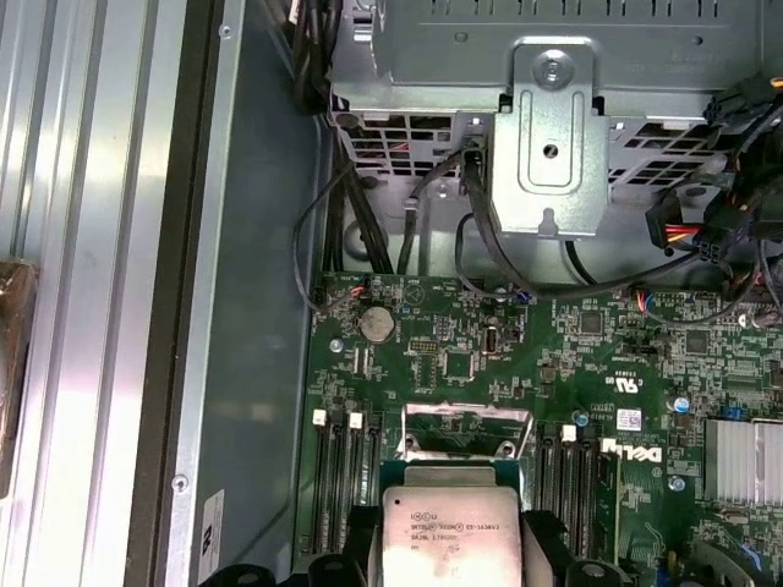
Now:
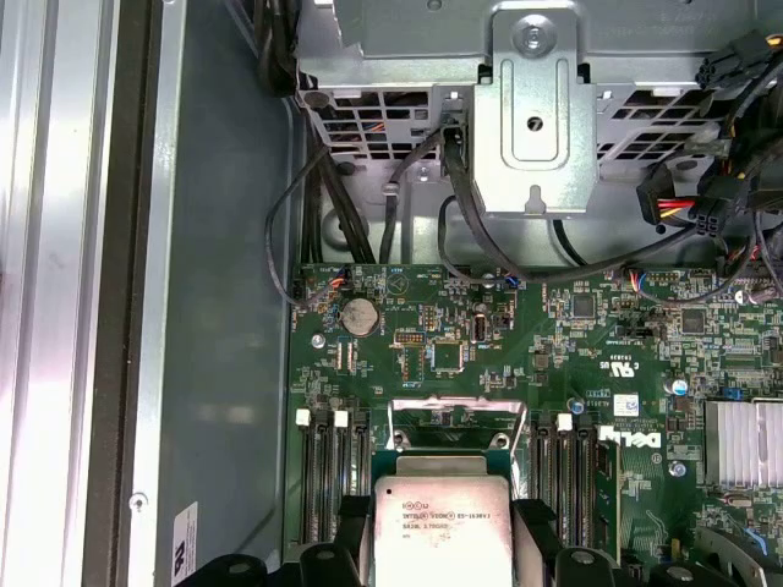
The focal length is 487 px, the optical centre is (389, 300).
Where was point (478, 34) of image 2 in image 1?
[501, 66]
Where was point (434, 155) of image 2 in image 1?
[454, 174]
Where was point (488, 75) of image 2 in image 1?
[509, 104]
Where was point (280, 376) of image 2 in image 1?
[299, 377]
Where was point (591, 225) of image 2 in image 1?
[601, 246]
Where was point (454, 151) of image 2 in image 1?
[473, 172]
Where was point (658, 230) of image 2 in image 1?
[667, 253]
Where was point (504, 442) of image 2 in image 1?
[510, 450]
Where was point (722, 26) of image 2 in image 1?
[730, 66]
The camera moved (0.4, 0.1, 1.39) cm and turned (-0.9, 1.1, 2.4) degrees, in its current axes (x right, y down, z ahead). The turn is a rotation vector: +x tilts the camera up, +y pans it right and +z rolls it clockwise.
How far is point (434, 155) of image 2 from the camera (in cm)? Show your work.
Same point in image 1: (454, 174)
Lens distortion: small
Corrected for the turn = (454, 174) rotated by (0.9, -1.1, -2.4) degrees = (439, 164)
Parallax in y = 164 - 155 = 9 px, too small to triangulate
Depth ≈ 27.9 cm
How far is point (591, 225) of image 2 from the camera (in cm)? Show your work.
Same point in image 1: (601, 246)
Lens distortion: small
Corrected for the turn = (601, 246) rotated by (0.9, -1.1, -2.4) degrees = (588, 230)
Parallax in y = 230 - 225 = 5 px, too small to triangulate
Depth ≈ 28.0 cm
